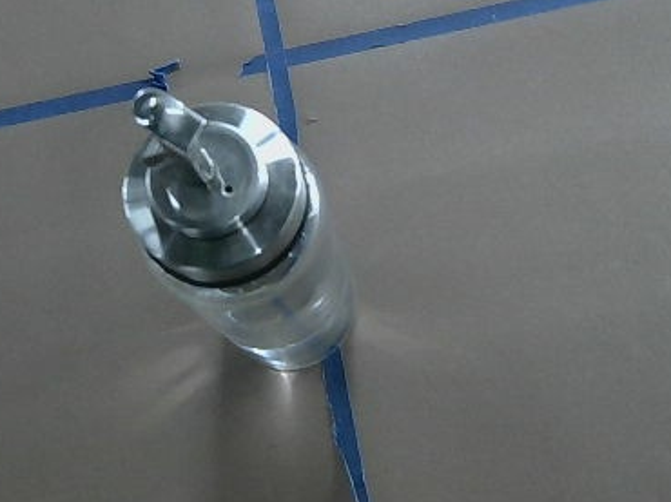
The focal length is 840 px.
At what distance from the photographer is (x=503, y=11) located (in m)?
0.425

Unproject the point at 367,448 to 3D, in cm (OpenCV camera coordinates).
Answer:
(1.4, 8.7, 37.6)

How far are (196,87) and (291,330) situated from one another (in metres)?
0.167

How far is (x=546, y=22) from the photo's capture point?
0.422m

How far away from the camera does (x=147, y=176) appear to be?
0.233 metres

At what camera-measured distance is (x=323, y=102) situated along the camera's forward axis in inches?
16.49

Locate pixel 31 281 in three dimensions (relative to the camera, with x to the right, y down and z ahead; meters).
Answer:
(-0.147, 0.015, 0.404)

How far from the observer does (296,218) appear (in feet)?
0.800

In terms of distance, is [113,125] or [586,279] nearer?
[586,279]

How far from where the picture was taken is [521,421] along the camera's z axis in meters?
0.375

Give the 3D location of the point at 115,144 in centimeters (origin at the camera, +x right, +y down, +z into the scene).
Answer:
(-11.1, -5.4, 42.0)

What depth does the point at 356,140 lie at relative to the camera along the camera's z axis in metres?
0.412

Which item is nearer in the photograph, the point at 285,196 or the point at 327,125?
the point at 285,196

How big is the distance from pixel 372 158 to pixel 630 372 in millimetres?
153

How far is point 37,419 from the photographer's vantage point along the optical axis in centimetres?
38.8

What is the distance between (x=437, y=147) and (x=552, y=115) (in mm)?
58

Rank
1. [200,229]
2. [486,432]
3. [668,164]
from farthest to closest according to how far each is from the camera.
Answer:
[668,164]
[486,432]
[200,229]

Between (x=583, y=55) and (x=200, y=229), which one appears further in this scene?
(x=583, y=55)

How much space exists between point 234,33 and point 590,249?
20.9 centimetres

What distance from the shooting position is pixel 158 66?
0.430 m

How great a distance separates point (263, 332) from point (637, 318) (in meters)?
0.179

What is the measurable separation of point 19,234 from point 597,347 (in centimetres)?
27.9

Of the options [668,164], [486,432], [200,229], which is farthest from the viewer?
[668,164]
